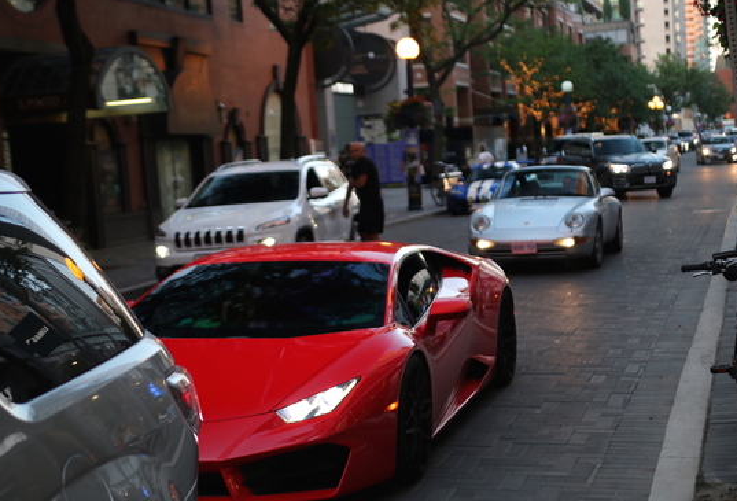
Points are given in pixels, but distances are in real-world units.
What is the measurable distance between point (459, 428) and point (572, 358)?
2.35 meters

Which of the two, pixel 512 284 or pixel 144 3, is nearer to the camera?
pixel 512 284

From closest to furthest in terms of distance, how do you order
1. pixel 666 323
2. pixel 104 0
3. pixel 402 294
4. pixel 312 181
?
pixel 402 294 < pixel 666 323 < pixel 312 181 < pixel 104 0

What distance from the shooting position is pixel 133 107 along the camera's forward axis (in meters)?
22.1

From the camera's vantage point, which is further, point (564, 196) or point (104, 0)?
point (104, 0)

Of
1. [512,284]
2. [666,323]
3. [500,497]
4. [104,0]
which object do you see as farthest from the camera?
[104,0]

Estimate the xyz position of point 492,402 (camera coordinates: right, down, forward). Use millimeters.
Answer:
(871, 1074, 7379)

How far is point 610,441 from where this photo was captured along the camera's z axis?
627cm

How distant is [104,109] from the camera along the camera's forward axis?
68.5 feet

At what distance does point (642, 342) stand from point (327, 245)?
12.1 feet

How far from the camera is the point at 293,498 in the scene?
4.97m

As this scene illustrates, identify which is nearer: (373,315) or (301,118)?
(373,315)

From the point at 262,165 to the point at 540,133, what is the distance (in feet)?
127

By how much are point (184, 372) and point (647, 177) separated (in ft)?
91.8

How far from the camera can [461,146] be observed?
188 feet

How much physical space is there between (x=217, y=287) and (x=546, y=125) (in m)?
70.4

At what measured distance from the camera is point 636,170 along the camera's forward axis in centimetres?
2979

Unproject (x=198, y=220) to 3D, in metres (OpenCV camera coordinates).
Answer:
(-2.47, -0.44, 15.18)

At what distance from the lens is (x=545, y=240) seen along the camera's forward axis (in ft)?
45.9

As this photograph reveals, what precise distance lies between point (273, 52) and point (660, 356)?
25528 millimetres

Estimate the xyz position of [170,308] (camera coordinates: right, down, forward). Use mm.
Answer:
(-1177, 343, 6237)

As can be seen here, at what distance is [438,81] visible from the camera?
3851 cm

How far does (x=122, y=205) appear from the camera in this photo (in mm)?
24541
